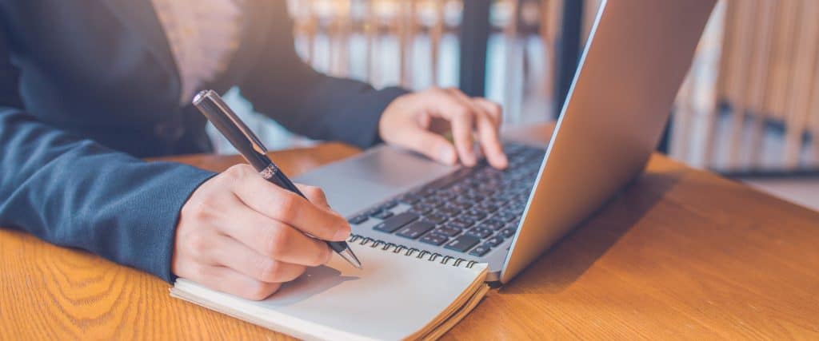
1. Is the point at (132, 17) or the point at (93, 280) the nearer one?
the point at (93, 280)
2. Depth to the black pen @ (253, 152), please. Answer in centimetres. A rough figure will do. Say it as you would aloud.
fifty-nine centimetres
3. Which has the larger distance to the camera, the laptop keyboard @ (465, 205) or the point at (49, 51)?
the point at (49, 51)
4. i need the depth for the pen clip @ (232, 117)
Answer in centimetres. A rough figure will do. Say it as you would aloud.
fifty-eight centimetres
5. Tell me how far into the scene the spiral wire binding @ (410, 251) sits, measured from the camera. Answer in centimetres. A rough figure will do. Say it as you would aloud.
sixty-three centimetres
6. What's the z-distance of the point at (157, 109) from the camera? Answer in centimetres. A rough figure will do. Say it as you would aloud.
ninety-five centimetres
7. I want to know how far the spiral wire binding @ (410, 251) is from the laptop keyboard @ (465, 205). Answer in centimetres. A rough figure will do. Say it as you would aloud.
eleven centimetres
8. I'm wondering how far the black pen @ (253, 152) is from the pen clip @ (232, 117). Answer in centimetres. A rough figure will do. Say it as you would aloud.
two centimetres
